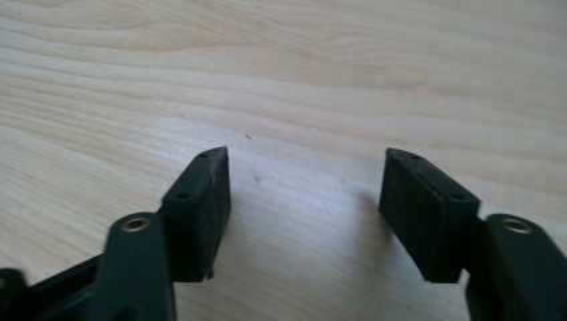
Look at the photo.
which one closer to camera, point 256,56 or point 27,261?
point 27,261

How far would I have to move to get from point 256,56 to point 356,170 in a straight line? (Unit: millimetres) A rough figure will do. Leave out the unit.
77

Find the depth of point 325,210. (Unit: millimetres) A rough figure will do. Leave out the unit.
108

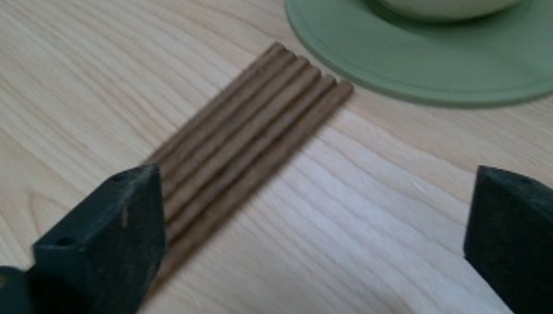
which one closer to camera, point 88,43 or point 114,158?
point 114,158

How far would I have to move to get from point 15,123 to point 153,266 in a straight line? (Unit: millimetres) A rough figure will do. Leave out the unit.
133

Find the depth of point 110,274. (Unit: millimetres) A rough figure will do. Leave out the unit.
69

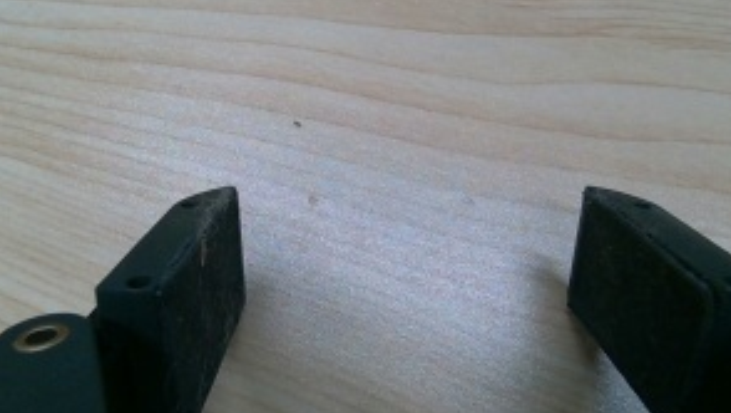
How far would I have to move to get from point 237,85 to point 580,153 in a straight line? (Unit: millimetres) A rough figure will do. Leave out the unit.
82

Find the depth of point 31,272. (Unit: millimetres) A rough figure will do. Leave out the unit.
108

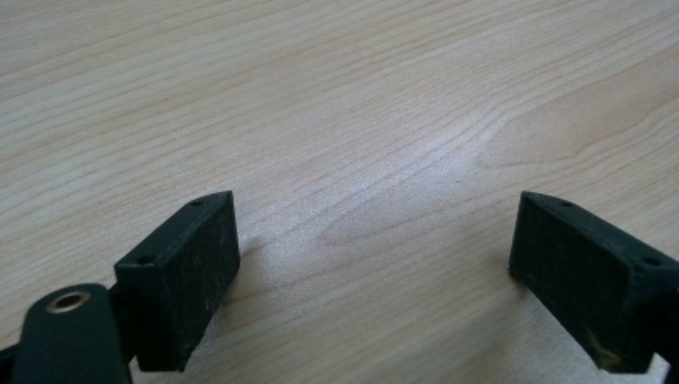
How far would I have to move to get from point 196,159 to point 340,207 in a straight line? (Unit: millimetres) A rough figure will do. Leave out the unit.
53

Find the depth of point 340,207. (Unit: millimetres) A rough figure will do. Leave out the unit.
112

